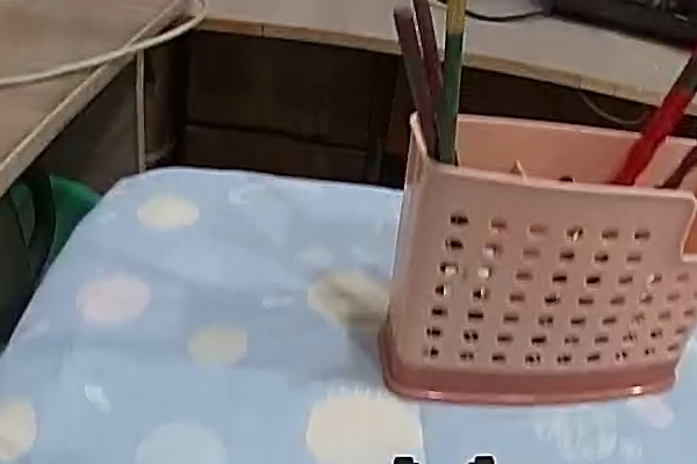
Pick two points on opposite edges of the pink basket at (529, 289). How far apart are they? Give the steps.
Real span ≈ 16.0 cm
Edges: (545, 403), (573, 125)
Span in the image = √((573 - 545)² + (403 - 125)²) = 279 px
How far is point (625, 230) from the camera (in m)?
0.34
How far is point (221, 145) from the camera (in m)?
0.95
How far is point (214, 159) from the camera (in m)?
0.96
